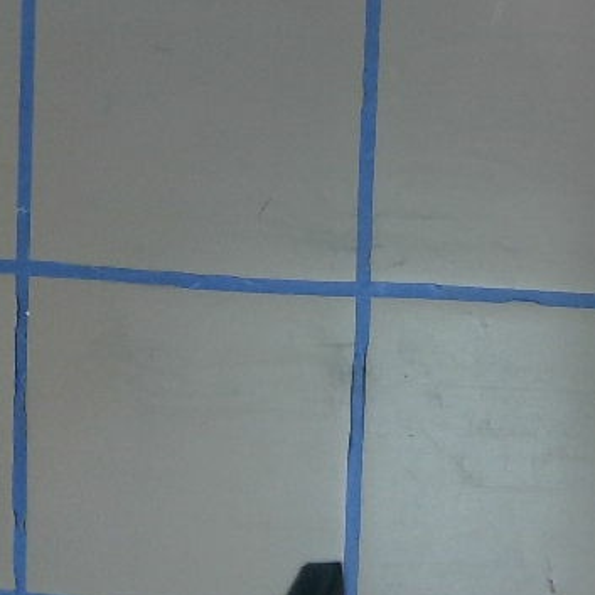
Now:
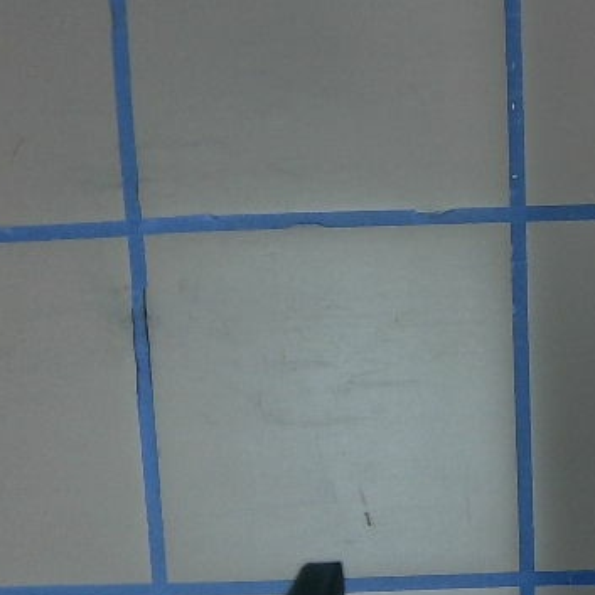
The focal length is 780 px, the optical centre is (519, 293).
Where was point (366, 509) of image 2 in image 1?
[551, 577]
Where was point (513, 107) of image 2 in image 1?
out of view
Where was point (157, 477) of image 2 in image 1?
[358, 524]
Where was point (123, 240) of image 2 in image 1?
[352, 299]
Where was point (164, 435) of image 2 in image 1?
[368, 485]
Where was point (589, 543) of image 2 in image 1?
out of view
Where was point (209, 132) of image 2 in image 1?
[442, 207]
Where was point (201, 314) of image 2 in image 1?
[415, 375]
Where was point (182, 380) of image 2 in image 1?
[391, 435]
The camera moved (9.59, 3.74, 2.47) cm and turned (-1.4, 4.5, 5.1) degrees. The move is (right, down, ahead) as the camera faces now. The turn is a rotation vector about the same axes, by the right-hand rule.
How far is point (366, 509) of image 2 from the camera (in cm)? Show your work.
Match in image 1: (551, 577)
Lens distortion: small
With the camera's turn undone = (551, 577) rotated by (1.4, -4.5, -5.1) degrees = (514, 554)
Parallax in x = 514 − 366 = 148 px
Pixels from centre = 514 − 519 = -5 px
Depth = (focal length × move right − pixels from centre × move ahead) ÷ parallax = (780 × 9.59 − (-5) × 2.47) ÷ 148 = (7480.2 − (-12.35)) ÷ 148 = 7492.55 ÷ 148 = 50.6 cm
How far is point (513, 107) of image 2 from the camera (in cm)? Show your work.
Match in image 1: out of view, so can't triangulate
Estimated depth ≈ 48.7 cm
